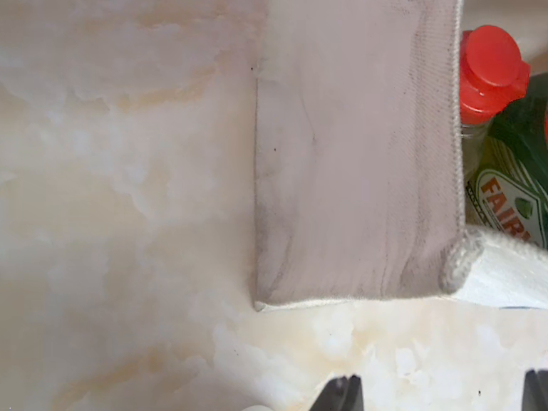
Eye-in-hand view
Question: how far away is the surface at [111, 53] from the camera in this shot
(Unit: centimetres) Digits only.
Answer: 33.1

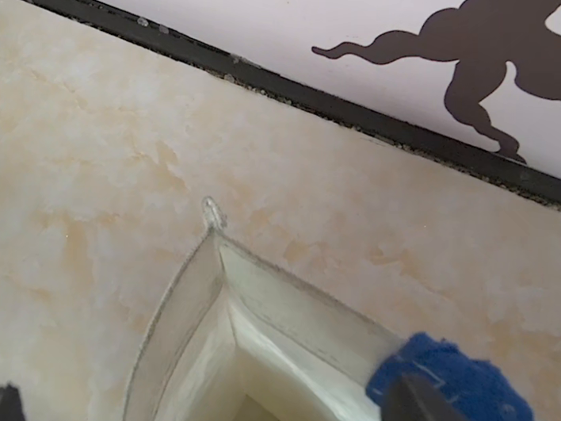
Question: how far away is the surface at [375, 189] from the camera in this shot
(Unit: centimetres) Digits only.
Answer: 45.3

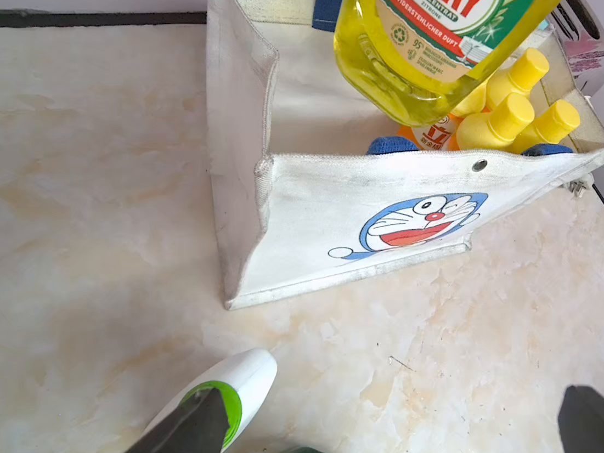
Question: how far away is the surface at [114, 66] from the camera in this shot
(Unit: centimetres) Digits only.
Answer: 46.6

